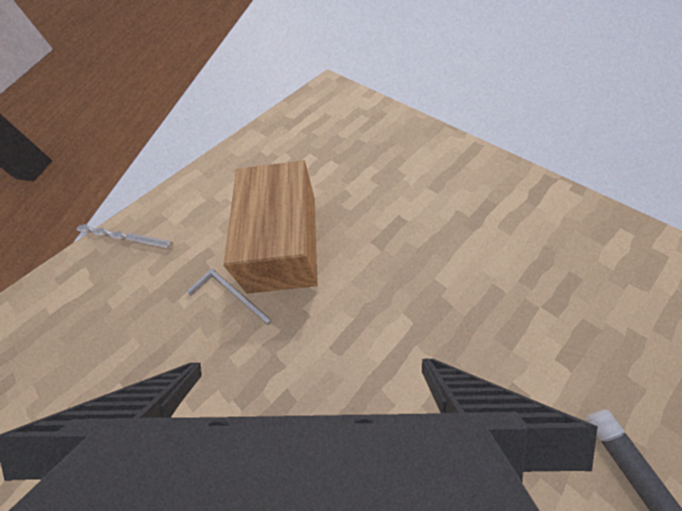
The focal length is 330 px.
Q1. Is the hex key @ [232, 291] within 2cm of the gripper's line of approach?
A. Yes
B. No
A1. B

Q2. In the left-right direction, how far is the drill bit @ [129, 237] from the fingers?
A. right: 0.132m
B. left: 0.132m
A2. B

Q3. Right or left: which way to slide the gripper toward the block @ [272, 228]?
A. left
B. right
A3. A

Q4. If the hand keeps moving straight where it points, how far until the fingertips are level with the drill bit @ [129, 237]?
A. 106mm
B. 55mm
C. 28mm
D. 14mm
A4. A

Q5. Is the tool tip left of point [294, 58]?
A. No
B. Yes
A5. A

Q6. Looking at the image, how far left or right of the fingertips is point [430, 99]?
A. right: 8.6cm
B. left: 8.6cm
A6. A

